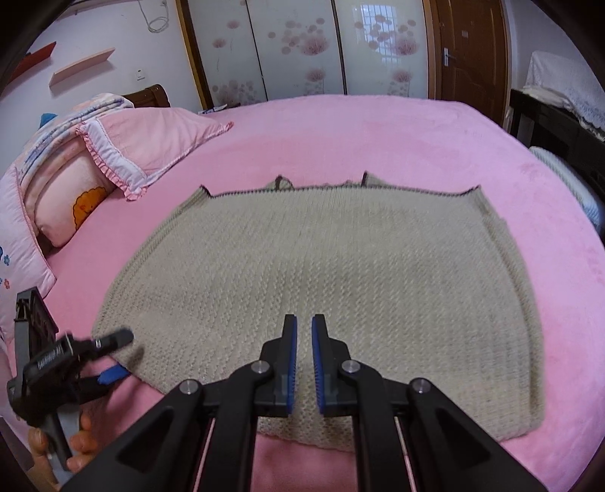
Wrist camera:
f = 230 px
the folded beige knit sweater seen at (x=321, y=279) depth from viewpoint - 21.5 cm.
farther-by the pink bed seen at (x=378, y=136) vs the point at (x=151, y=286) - 24.7 cm.
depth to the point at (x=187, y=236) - 29.3 cm.
